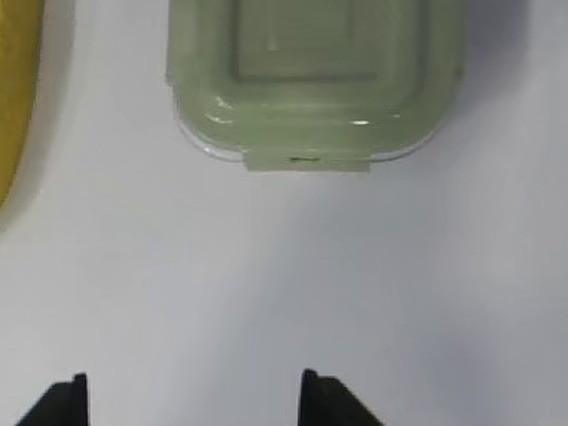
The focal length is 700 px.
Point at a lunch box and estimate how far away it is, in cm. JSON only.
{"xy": [317, 52], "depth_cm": 24.6}
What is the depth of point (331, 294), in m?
0.302
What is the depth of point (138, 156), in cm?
32.4
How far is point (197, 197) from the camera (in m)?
0.317
